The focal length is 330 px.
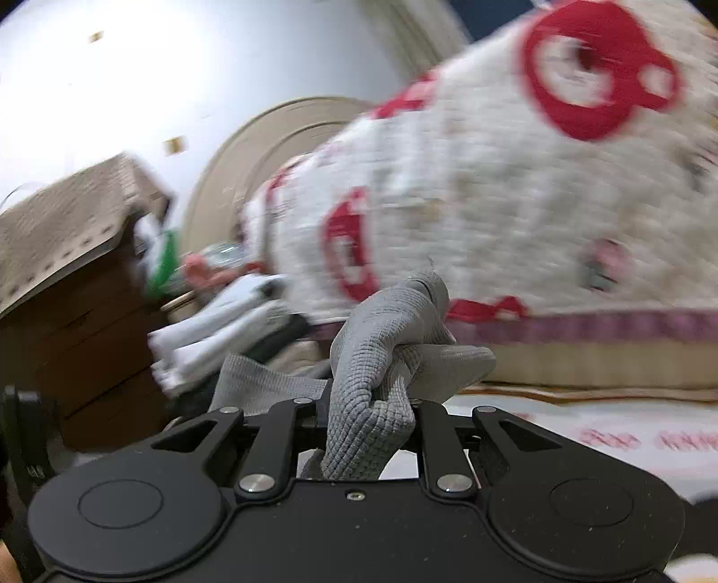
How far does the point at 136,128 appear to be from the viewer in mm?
1097

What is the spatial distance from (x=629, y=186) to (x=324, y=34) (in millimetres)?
2311

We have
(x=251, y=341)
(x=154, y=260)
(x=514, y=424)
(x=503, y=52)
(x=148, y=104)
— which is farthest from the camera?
(x=148, y=104)

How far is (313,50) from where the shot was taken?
163.6 cm

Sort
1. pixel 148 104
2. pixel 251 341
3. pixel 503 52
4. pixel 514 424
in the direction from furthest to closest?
pixel 148 104, pixel 251 341, pixel 503 52, pixel 514 424

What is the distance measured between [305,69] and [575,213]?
1902 mm

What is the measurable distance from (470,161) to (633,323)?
0.330m

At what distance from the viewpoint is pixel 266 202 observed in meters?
0.935

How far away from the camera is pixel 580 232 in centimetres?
35.2

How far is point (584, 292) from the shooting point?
14.90 inches

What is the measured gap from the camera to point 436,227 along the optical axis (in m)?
0.522

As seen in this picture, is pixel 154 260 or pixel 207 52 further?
pixel 207 52

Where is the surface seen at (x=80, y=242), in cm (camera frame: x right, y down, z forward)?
(-54.8, -13.4, 48.5)

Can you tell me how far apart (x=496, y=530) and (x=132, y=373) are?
2.742ft

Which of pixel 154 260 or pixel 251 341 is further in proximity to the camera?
pixel 154 260

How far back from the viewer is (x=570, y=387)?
17.87 inches

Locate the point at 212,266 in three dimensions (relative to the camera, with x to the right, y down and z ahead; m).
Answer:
(-0.407, -0.124, 0.884)

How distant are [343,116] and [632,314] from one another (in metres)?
1.772

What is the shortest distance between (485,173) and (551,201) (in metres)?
0.106

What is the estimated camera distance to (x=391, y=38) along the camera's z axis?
1916 millimetres

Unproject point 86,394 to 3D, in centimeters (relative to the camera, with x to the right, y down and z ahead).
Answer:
(-62.4, 19.7, 56.3)

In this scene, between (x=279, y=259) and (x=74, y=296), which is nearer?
(x=74, y=296)

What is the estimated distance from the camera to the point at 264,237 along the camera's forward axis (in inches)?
37.03
